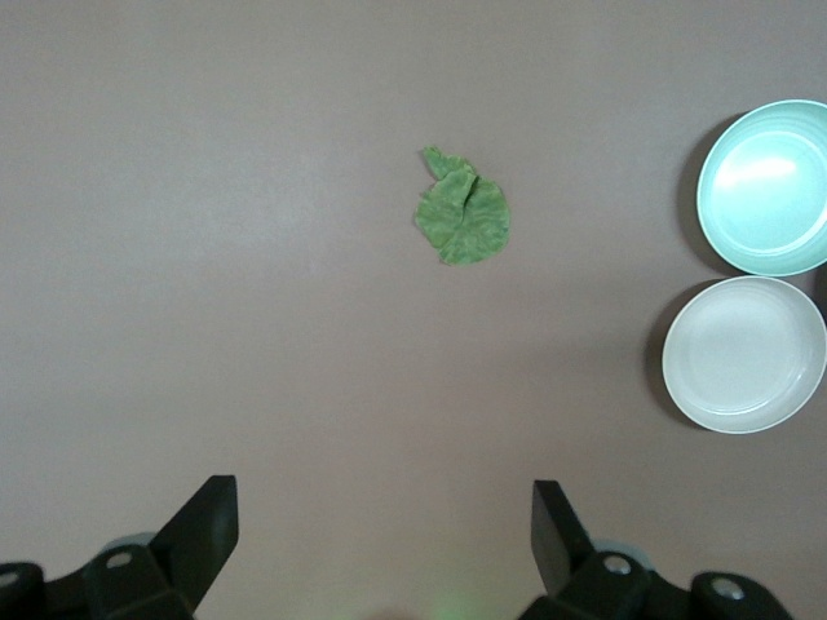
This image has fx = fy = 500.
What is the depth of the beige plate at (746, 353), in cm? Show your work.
Physical size ~ 19.8 cm
Edges: (744, 277), (744, 433)
Apparent size = 433 - 277 = 156 px
Distance = focal length * physical size / apparent size = 500 * 19.8 / 156 = 63.5 cm
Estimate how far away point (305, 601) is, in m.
0.699
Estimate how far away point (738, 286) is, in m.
0.604
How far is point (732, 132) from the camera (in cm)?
56.4
